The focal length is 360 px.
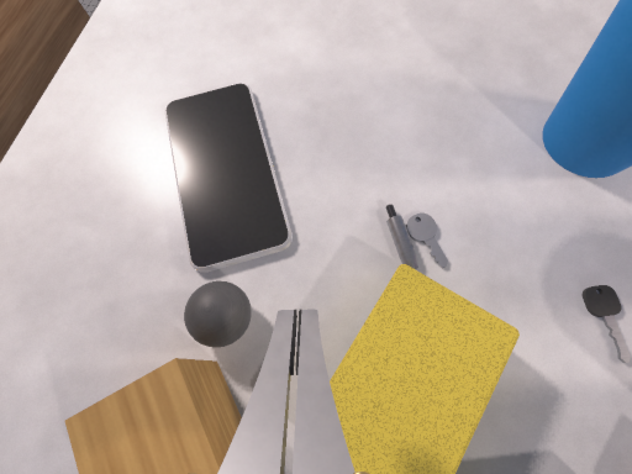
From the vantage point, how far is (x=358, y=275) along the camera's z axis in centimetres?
24.5

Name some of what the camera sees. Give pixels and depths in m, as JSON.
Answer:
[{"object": "phone", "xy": [225, 179], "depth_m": 0.268}, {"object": "block", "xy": [158, 424], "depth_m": 0.162}, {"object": "plug", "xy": [401, 238], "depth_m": 0.241}, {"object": "key", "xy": [426, 236], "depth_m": 0.248}, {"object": "ball", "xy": [217, 314], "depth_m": 0.203}, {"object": "sponge", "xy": [419, 378], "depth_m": 0.187}]

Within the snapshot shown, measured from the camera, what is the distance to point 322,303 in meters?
0.240

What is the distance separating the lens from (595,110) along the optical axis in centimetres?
21.4

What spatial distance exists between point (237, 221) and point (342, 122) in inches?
4.57

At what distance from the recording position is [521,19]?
0.316m

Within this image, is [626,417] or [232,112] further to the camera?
[232,112]

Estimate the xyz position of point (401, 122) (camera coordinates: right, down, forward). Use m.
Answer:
(0.068, -0.090, 0.286)

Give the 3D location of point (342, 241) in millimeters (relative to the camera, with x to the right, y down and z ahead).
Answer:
(19, 3, 254)

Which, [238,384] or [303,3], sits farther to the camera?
[303,3]

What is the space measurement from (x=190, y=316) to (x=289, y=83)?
0.682ft

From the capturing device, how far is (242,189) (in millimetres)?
264

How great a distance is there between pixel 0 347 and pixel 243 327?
17.2cm

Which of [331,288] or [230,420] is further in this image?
[331,288]

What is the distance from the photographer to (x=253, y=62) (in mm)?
316

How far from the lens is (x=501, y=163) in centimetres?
26.9

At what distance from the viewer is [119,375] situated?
0.760 feet

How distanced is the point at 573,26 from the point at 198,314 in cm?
37.9
